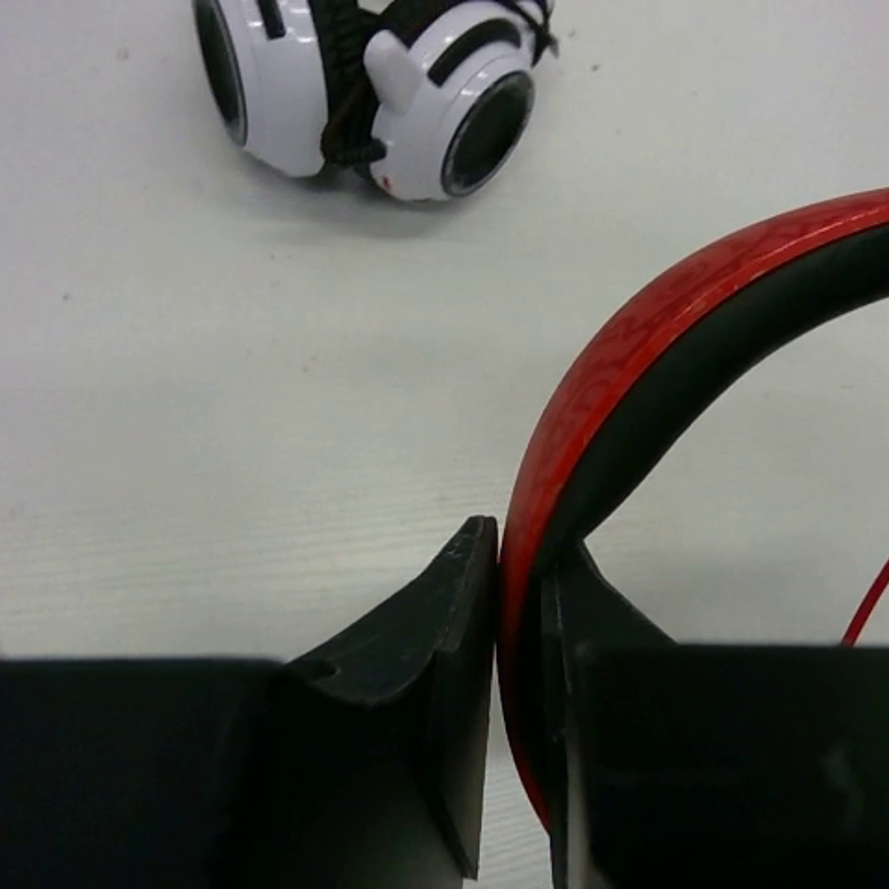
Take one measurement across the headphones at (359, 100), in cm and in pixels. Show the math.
Actual size ~ 14.2 cm
Edges: (215, 100), (532, 100)
Apparent size = 532 - 215 = 317 px
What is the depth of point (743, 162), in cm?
46.7
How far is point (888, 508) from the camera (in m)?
0.426
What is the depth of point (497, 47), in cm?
31.1
